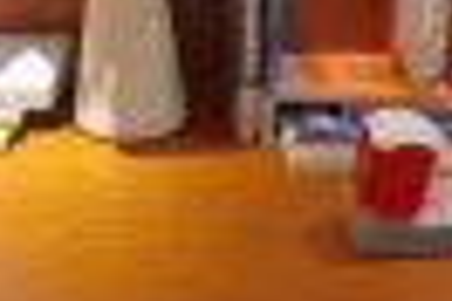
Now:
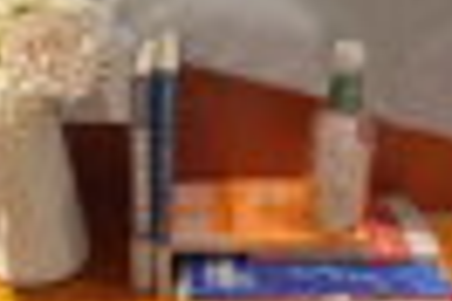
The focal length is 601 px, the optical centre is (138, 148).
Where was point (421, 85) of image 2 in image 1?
out of view
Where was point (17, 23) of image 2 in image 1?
out of view
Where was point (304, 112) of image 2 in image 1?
out of view
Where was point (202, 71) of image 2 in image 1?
out of view
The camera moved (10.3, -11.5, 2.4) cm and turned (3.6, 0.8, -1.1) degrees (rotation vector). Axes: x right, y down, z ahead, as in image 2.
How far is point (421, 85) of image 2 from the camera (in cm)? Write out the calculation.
Match in image 1: out of view, so can't triangulate
Depth ≈ 57.4 cm
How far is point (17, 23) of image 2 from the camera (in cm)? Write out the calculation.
Match in image 1: out of view, so can't triangulate
Depth ≈ 49.8 cm
